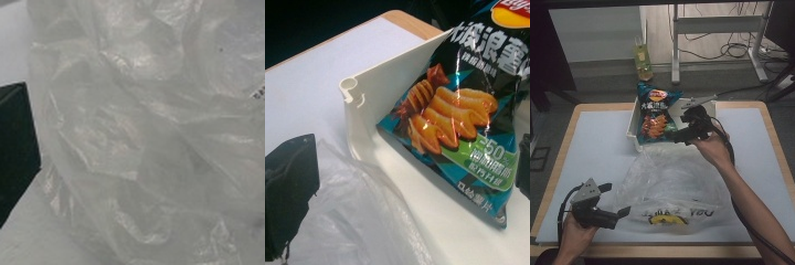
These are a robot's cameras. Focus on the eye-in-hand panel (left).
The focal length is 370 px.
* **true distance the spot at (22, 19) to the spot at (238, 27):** 0.141 m.
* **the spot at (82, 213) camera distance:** 0.167 m.
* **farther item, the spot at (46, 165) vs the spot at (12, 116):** The spot at (46, 165).
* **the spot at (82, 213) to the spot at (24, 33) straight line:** 0.126 m.
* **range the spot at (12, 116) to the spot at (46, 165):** 0.094 m.
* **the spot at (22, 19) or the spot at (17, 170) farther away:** The spot at (22, 19).
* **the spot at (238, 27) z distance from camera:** 0.238 m.
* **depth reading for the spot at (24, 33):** 0.236 m.
